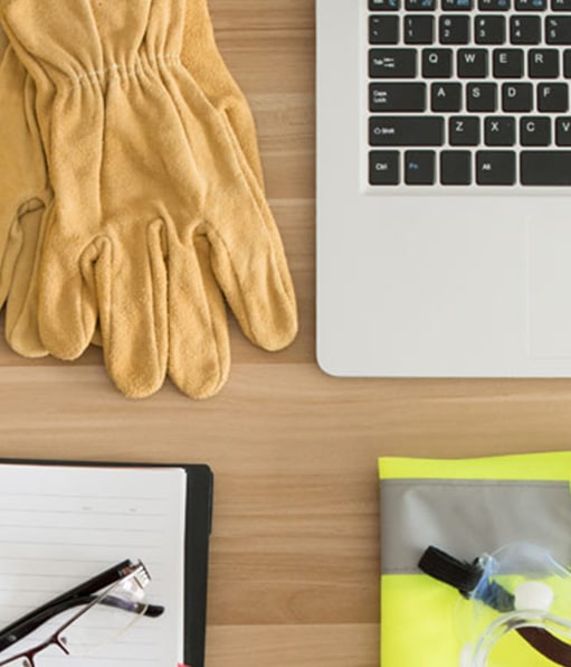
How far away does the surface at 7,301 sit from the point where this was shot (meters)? The depth is 0.803 m.
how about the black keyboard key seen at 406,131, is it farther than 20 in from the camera Yep
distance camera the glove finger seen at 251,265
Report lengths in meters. About 0.798 m.
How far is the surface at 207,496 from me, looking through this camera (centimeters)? Around 78.7 cm.
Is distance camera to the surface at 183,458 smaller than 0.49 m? Nope
